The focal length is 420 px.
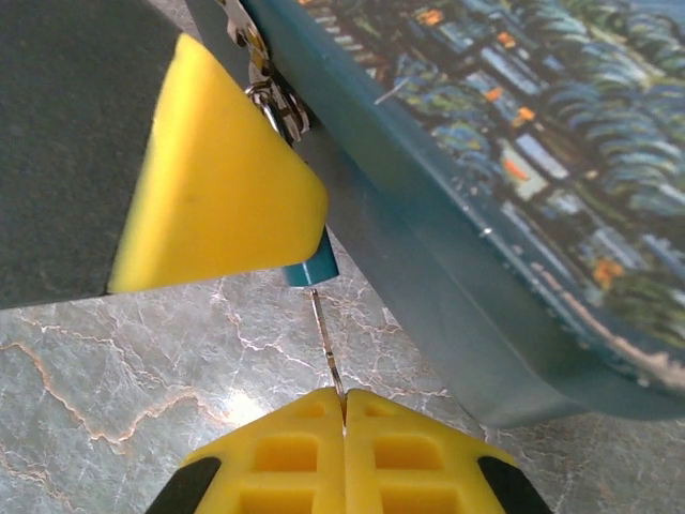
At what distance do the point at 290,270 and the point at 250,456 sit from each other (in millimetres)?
35

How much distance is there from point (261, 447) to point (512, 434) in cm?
9.4

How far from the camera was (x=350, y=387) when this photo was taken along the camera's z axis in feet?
0.502

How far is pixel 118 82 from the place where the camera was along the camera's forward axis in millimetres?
49

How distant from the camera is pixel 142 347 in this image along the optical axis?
0.626ft

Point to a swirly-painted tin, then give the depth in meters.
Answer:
[514, 161], 0.043 meters

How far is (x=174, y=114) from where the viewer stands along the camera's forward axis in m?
0.052

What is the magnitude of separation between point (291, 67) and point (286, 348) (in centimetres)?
11.7

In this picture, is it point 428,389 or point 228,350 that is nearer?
point 428,389

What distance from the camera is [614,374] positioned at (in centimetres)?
3.5

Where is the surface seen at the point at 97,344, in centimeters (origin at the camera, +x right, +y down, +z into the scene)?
(-12.0, 4.4, 20.1)

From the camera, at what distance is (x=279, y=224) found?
7.0cm

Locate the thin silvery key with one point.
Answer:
[326, 343]

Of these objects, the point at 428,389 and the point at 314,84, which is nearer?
the point at 314,84

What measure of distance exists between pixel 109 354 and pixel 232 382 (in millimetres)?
71

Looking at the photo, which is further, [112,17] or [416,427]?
[416,427]

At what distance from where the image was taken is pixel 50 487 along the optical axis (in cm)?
19.0

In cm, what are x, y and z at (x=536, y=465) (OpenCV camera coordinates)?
(5.8, 6.5, 12.7)

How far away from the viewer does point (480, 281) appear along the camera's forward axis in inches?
1.87
